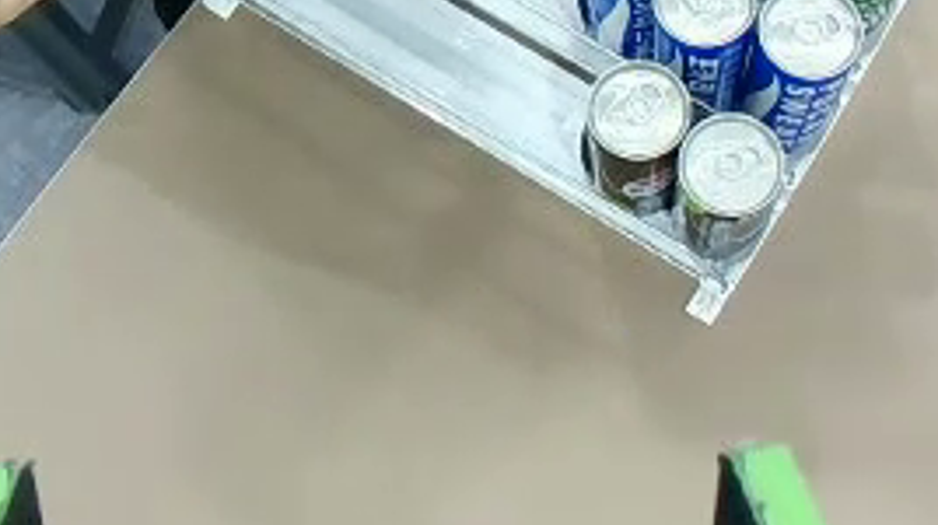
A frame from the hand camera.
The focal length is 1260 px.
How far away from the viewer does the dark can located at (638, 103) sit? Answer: I'd say 61.3 centimeters.
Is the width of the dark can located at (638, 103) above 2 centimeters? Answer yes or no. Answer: Yes
